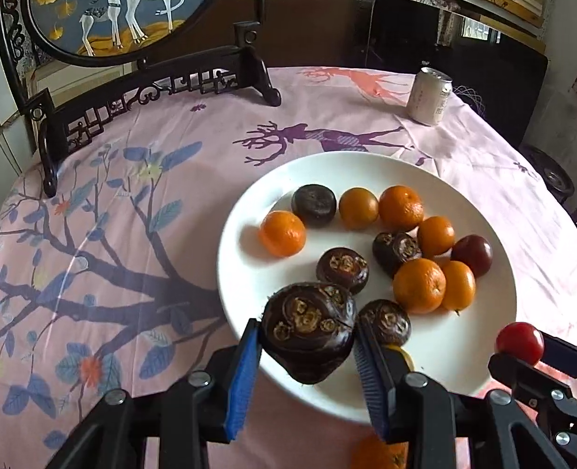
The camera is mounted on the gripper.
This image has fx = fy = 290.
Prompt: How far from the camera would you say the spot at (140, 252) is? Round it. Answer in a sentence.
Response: Its depth is about 25 cm.

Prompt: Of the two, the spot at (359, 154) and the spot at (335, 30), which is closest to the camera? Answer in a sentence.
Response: That would be the spot at (359, 154).

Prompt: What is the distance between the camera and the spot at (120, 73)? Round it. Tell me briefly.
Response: 87 cm or so.

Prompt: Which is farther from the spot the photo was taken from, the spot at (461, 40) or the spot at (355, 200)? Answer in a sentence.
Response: The spot at (461, 40) is more distant.

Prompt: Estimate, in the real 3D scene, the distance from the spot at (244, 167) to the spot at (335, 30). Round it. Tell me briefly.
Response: Somewhere around 92 cm.

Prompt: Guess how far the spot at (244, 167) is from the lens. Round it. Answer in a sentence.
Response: I'd estimate 31 cm.

